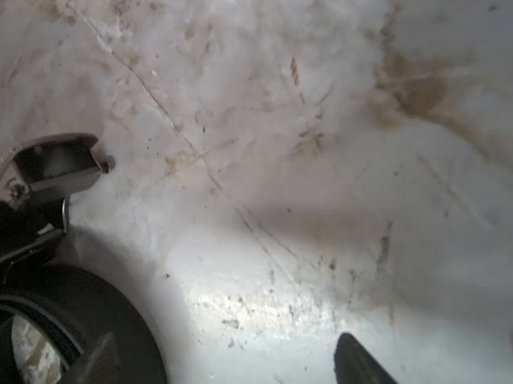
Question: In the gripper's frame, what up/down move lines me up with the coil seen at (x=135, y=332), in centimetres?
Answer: It's 4.1 cm down in the gripper's frame.

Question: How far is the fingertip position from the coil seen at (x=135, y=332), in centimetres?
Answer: Around 7.2 cm to the coil seen at (x=135, y=332).

